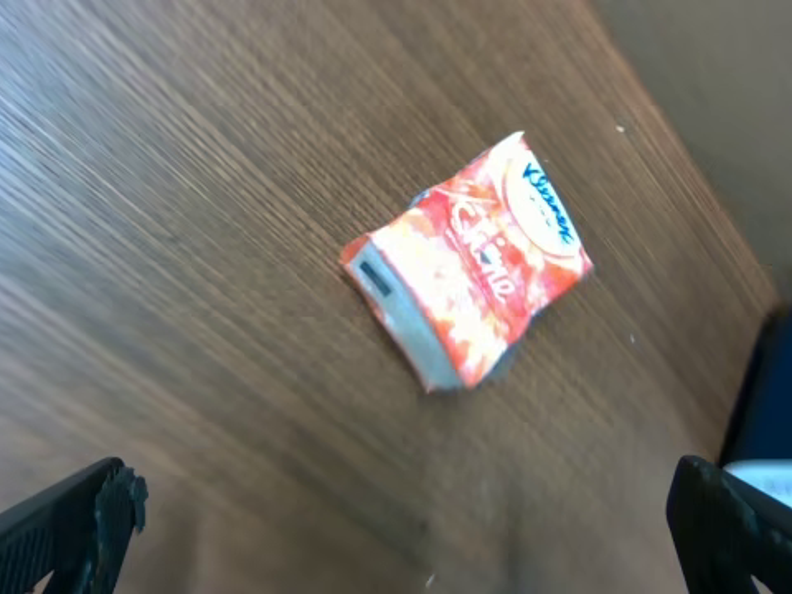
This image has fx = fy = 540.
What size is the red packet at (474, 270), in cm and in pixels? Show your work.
Physical size ~ 7.1 cm
Endpoints: (388, 330), (564, 210)
Apparent size = sqrt((564 - 388)**2 + (330 - 210)**2) = 213 px
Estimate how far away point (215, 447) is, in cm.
15.0
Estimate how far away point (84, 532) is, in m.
0.082
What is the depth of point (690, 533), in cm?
8.8
